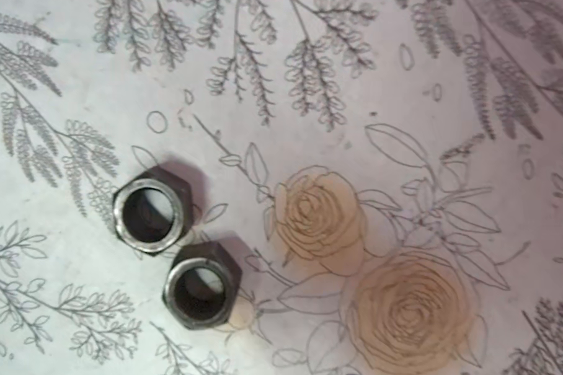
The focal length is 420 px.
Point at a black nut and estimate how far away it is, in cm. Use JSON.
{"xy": [203, 274], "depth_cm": 13.0}
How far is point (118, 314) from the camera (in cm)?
13.4
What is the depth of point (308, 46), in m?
0.122
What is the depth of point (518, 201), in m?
0.125
